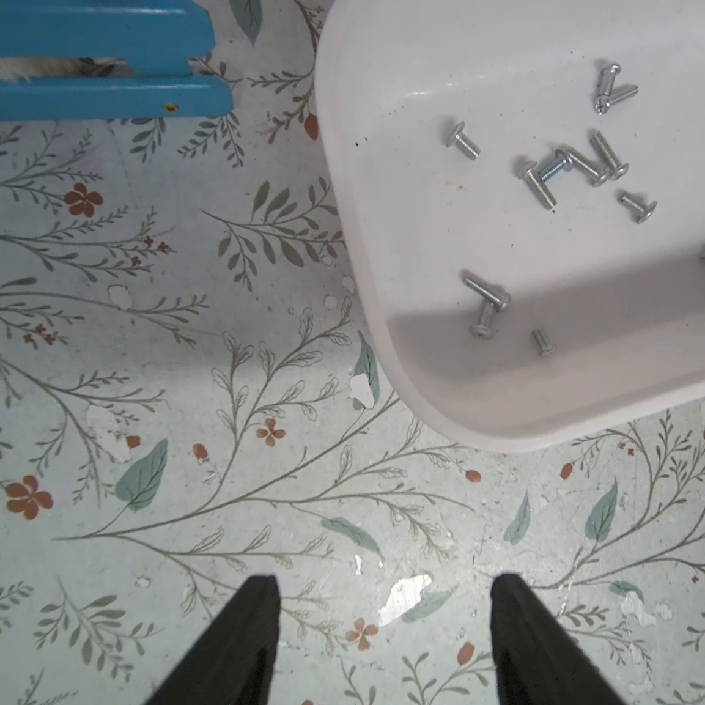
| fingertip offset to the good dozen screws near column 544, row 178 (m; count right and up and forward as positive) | [0.073, 0.074, 0.154] |
